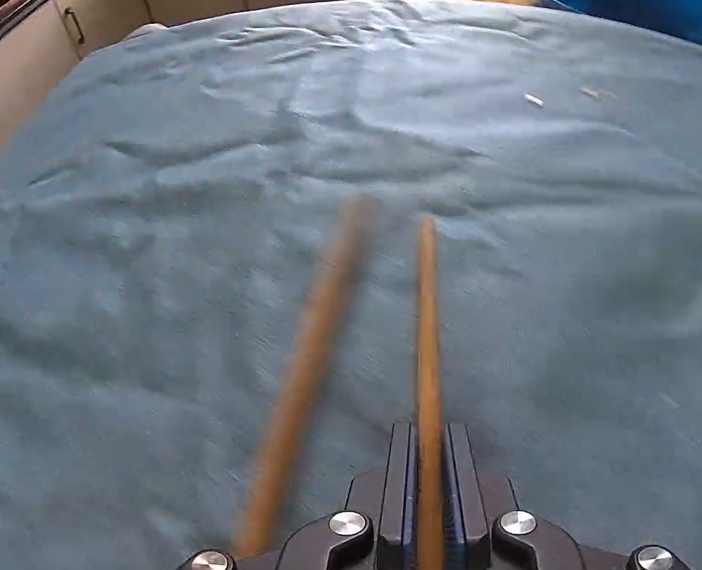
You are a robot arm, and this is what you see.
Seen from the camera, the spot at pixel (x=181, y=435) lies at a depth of 5.4 inches.
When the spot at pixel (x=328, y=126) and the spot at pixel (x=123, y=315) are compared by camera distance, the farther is the spot at pixel (x=328, y=126).
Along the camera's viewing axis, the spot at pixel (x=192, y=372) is 5.9 inches out.
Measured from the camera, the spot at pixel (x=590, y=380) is 4.9 inches away.
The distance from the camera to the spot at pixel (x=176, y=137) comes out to 9.1 inches.
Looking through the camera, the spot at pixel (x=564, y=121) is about 7.7 inches away.
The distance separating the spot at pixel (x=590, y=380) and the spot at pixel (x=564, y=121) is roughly 5.5 inches.
